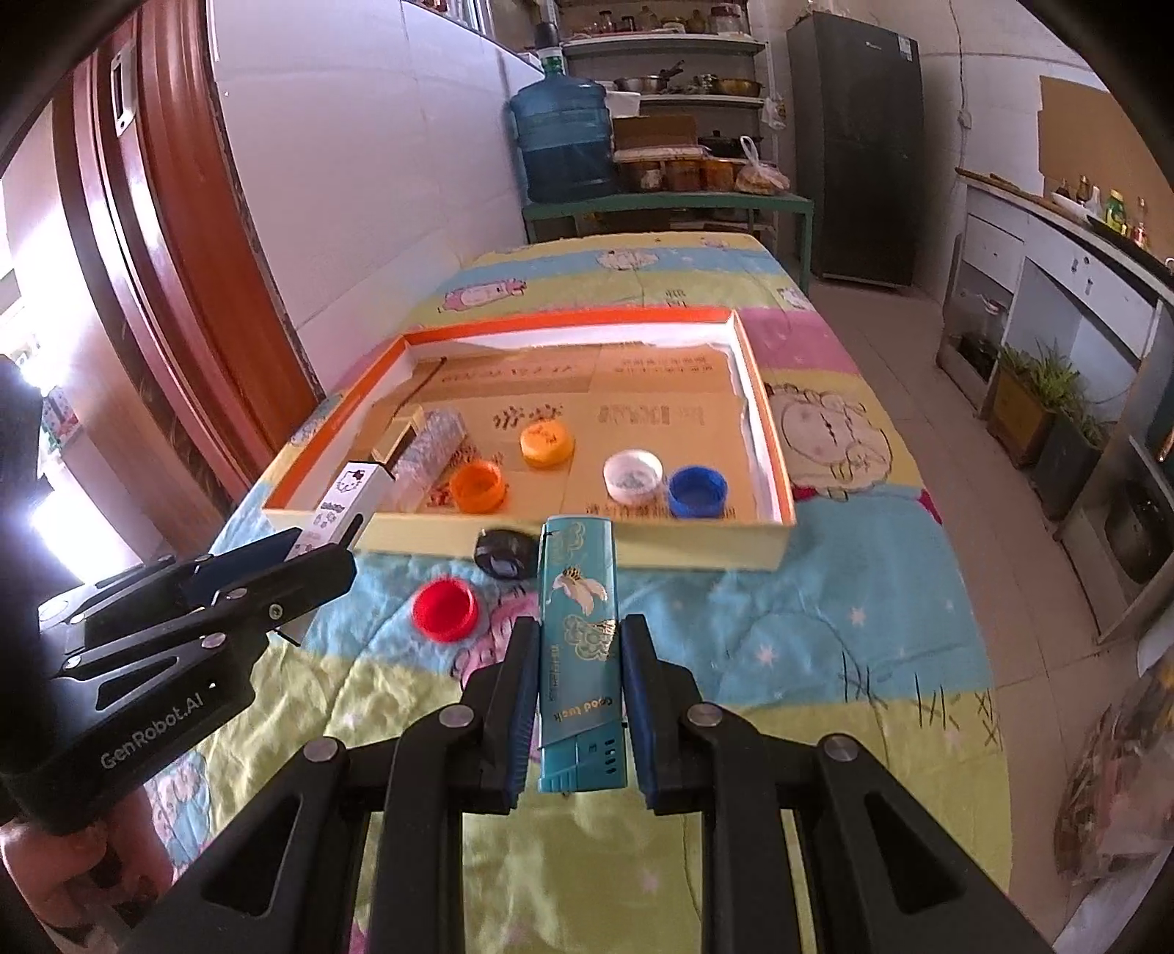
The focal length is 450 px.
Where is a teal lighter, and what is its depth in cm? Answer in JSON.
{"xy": [580, 707], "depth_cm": 10.6}
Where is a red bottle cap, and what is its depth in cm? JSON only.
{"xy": [446, 610], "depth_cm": 19.9}
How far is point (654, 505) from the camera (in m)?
0.23
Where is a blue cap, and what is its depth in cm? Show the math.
Location: (698, 492)
Edge pixels: (668, 492), (727, 492)
Size in the image = 727 - 668 = 59 px
Actual size: about 3.1 cm
Distance from the camera = focal length * actual size / size in the image = 450 * 3.1 / 59 = 23.6 cm
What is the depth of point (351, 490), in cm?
15.9
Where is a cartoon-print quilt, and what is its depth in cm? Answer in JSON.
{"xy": [858, 637], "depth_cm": 16.6}
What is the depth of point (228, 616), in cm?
9.1
